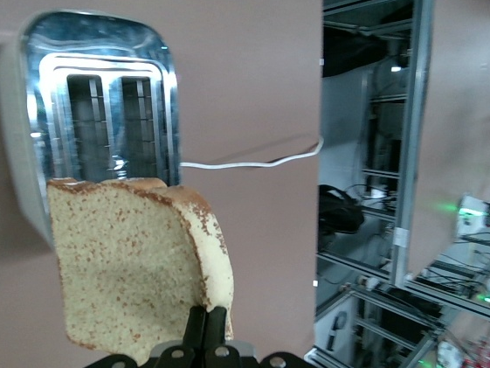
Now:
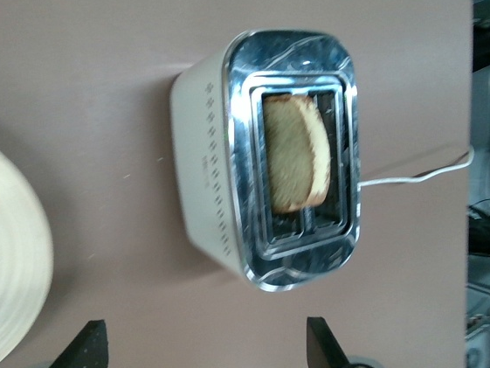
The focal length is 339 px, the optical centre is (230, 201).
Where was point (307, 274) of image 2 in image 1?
hidden
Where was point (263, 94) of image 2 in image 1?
[68, 75]
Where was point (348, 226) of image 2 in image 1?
hidden
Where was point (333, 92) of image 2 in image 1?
[148, 79]
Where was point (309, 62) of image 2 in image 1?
[120, 48]
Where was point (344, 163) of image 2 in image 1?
[163, 147]
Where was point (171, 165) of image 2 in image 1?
[2, 140]
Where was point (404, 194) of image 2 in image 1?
[259, 177]
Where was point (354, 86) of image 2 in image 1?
[172, 75]
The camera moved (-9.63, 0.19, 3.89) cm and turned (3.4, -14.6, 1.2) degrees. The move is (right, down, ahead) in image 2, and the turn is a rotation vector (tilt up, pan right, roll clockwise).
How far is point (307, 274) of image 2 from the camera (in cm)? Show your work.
Match in image 1: hidden, so can't triangulate
Depth ≈ 34.7 cm
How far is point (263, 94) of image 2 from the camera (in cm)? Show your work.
Match in image 1: (68, 75)
Lens distortion: small
With the camera's turn undone = (68, 75) rotated by (-3.4, 14.6, -1.2) degrees = (164, 109)
Parallax in x = 164 - 263 = -99 px
Pixels from centre = 164 - 230 = -66 px
Depth = (focal length · move right - pixels from centre · move ahead) / parallax = (339 · (-9.63) - (-66) · 3.89) / (-99) = (-3264.57 - (-256.74)) / (-99) = -3007.83 / (-99) = 30.4 cm
